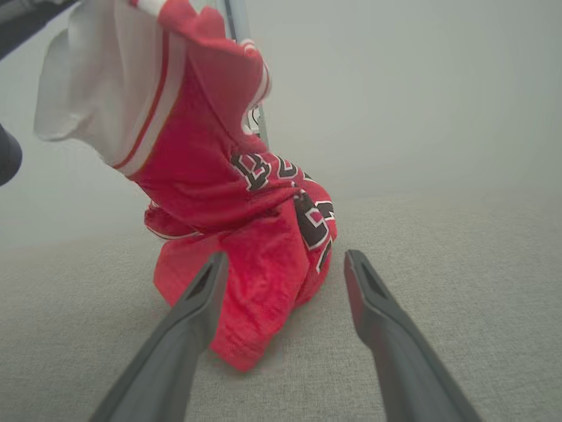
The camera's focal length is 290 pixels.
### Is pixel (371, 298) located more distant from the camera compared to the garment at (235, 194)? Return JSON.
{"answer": false}

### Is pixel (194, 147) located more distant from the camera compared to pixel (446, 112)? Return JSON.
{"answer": false}

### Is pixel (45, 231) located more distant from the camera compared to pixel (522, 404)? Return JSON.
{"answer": true}

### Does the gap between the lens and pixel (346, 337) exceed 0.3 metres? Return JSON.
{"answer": false}

